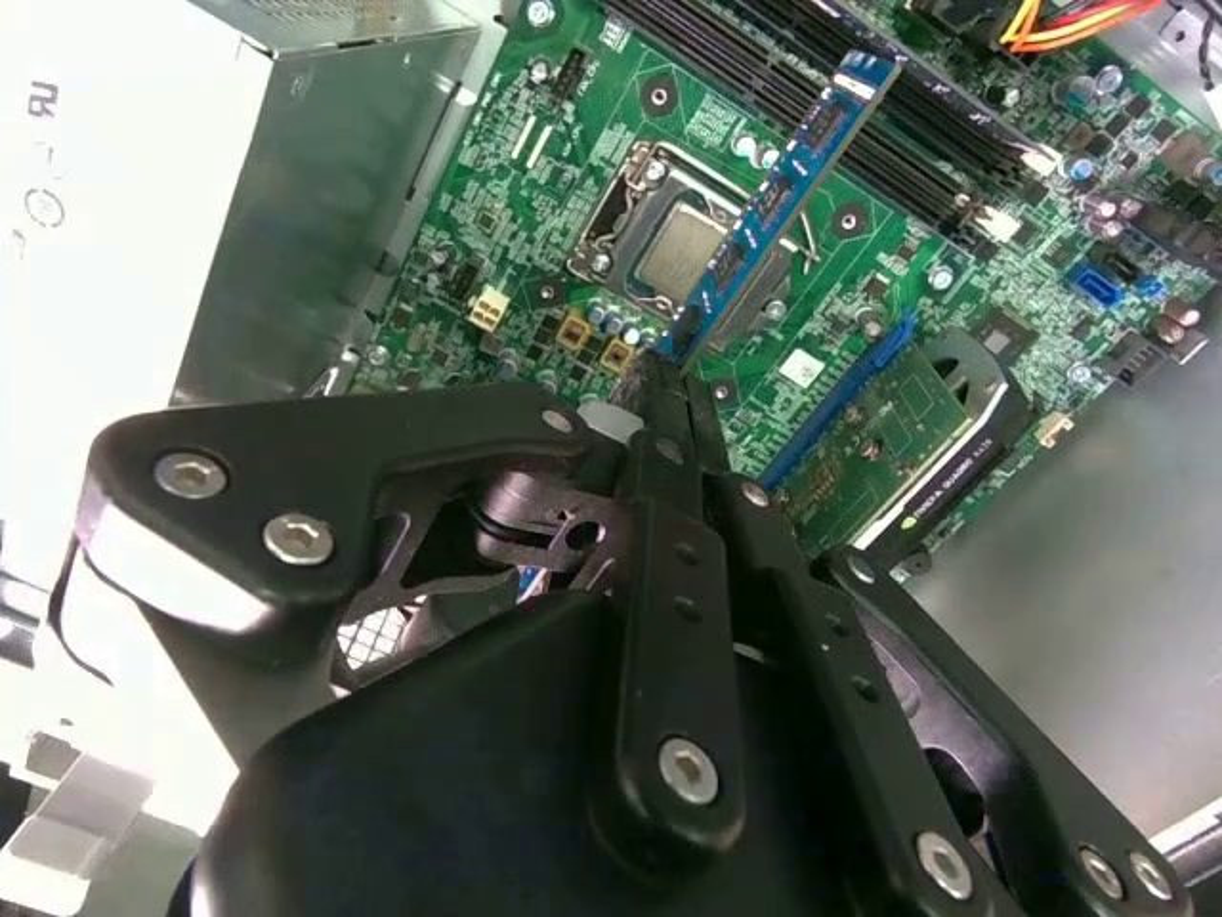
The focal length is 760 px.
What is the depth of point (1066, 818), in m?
0.087
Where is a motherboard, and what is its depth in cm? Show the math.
Pixel: (1012, 234)
Edge pixels: (470, 124), (1156, 370)
Apparent size = √((1156 − 470)² + (370 − 124)²) = 729 px
Physical size ≈ 25.2 cm
Depth = focal length × physical size ÷ apparent size = 760 × 25.2 ÷ 729 = 26.3 cm
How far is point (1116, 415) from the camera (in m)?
0.272
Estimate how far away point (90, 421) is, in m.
0.143
